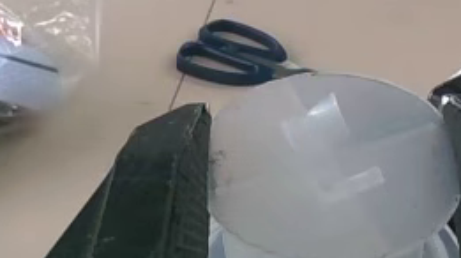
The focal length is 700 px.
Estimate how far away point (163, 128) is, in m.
0.094
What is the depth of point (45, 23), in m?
0.412
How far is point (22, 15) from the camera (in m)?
0.408
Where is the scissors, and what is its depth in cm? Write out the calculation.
Position in the image: (232, 53)
Edge pixels: (186, 42), (304, 72)
Apparent size = √((304 − 186)² + (72 − 42)²) = 122 px
Physical size ≈ 9.1 cm
Depth = focal length × physical size / apparent size = 700 × 9.1 / 122 = 52.2 cm
